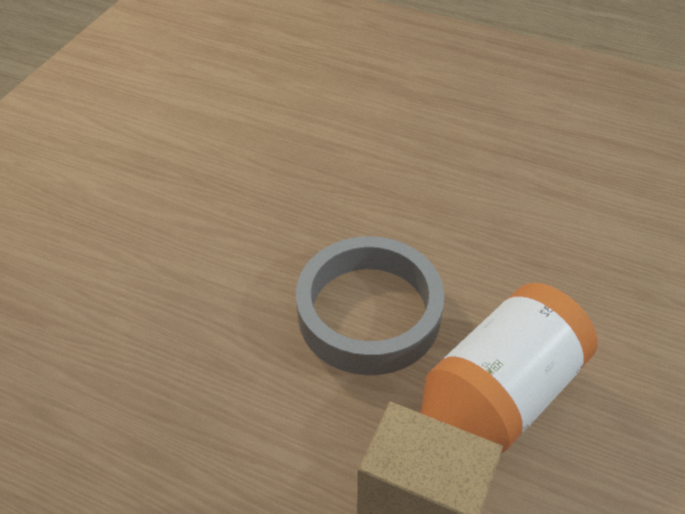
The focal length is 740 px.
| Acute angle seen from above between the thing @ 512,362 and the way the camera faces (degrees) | 46 |
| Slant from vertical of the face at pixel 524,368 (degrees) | 64 |
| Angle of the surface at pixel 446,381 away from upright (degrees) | 46 |
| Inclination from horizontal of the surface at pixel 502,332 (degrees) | 19 |
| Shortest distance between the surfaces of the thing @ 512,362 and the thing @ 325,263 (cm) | 2 |
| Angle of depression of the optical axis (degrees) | 50 |
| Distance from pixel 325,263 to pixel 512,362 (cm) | 15 |
